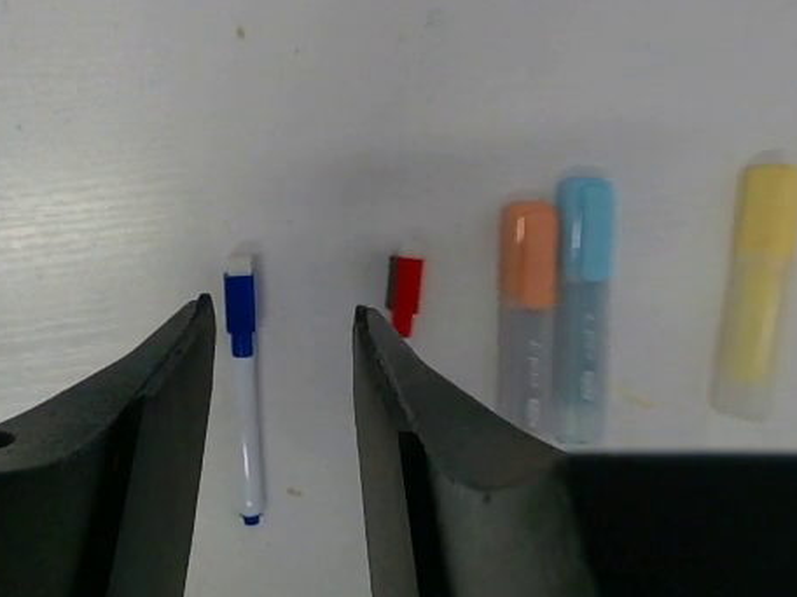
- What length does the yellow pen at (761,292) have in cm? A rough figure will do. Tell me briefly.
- Somewhere around 12 centimeters.
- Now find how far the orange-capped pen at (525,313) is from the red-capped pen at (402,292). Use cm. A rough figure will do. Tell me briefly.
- Straight line: 6 centimeters.
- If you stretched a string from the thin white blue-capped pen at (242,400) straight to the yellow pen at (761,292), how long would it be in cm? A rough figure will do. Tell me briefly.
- Best guess: 24 centimeters.
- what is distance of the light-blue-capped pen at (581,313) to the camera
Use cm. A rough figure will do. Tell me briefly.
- The depth is 30 centimeters.
